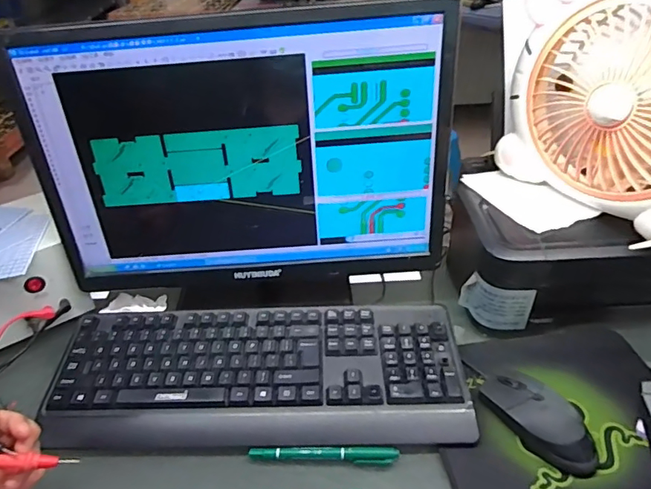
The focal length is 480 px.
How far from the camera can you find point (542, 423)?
1.481ft

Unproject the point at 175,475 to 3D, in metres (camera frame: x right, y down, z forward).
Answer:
(-0.143, 0.218, 0.450)

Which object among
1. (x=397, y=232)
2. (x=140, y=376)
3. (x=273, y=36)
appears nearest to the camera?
(x=273, y=36)

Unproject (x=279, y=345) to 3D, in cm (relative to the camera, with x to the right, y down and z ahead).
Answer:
(-5.1, 11.0, 52.7)

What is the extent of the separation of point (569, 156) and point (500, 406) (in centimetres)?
28.5

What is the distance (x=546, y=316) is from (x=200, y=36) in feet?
1.56

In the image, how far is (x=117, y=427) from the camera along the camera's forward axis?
47.5cm

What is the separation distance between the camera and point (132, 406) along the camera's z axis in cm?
48.2

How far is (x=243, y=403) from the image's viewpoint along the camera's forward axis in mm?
481

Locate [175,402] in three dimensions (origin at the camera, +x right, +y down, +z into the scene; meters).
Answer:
(-0.153, 0.159, 0.481)

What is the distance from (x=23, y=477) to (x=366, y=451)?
294mm

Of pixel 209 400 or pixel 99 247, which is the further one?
pixel 99 247

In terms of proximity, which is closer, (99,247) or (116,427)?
(116,427)

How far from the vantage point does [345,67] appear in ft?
1.52

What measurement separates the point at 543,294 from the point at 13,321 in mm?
608

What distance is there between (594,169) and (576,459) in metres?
0.30

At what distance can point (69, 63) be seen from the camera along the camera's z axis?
17.79 inches

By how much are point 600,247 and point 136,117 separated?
2.447 ft

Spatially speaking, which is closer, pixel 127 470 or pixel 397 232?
pixel 127 470

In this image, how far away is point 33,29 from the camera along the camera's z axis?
43.4 centimetres

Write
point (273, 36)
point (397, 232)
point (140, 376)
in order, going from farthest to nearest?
point (397, 232), point (140, 376), point (273, 36)

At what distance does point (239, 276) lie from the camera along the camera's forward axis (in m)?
0.58

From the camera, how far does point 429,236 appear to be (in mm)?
560
